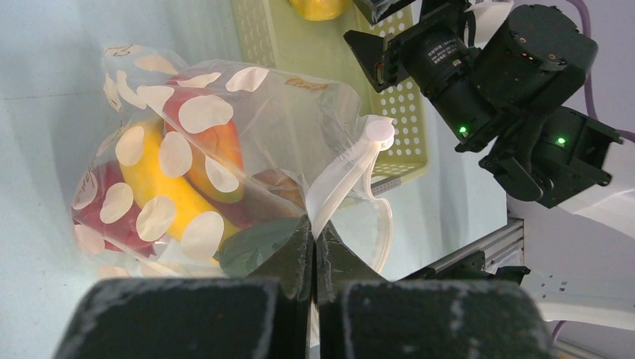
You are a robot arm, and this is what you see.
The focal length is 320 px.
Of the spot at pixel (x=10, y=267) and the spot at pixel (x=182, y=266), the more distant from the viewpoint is the spot at pixel (x=10, y=267).
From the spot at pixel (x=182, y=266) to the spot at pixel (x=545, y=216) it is 863 mm.
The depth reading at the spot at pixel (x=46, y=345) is 269 mm.
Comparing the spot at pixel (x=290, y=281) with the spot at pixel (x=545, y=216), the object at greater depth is the spot at pixel (x=545, y=216).
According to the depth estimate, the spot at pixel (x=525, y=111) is 262 mm from the camera.
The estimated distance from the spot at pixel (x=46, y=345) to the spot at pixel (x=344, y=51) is 450 mm.
